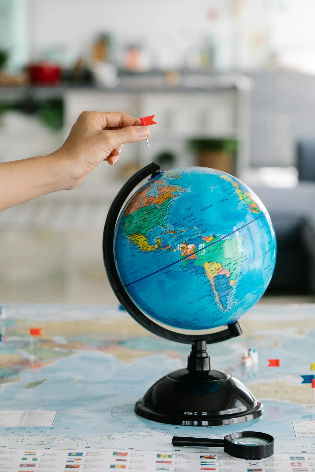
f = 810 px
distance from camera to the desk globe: 103.6 centimetres
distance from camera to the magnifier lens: 100.6 centimetres
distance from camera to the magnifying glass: 97.5 centimetres
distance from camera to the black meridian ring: 110.8 centimetres
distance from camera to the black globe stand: 109.7 centimetres
